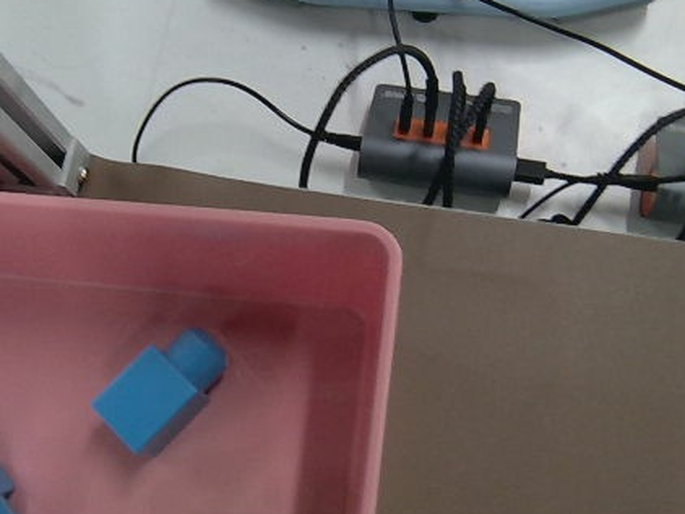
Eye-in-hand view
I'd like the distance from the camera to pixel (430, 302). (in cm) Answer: The depth is 36.1 centimetres.
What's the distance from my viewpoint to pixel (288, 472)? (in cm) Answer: Maybe 33.9 centimetres.
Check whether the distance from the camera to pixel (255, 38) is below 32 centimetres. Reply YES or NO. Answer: NO
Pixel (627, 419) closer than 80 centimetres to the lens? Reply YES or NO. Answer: YES
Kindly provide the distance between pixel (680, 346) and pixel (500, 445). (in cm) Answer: Looks like 9.4 centimetres.
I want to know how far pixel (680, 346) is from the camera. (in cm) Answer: It's 35.2 centimetres away.
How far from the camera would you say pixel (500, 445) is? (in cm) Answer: That's 34.1 centimetres.
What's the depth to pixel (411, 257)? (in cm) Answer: I'd say 36.8 centimetres.
